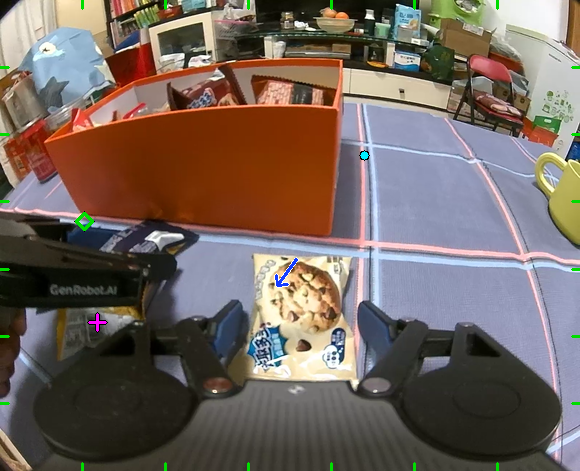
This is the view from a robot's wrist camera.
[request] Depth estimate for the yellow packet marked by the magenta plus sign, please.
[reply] Maybe 12.9 centimetres.
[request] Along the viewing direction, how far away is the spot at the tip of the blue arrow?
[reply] About 14.7 centimetres from the camera.
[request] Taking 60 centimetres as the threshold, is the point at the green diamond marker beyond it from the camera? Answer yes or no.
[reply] No
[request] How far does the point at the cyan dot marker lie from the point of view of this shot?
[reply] Looks like 29.1 centimetres.
